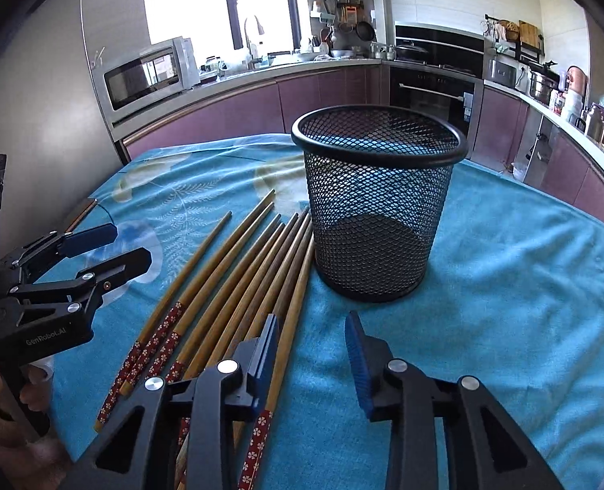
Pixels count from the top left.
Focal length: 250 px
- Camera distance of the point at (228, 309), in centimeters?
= 15.2
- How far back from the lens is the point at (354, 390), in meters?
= 0.109
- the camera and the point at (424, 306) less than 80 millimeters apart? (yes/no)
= No.
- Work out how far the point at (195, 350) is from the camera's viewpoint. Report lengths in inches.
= 5.3
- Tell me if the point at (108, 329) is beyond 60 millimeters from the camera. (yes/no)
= Yes.
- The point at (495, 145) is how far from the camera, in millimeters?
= 1505
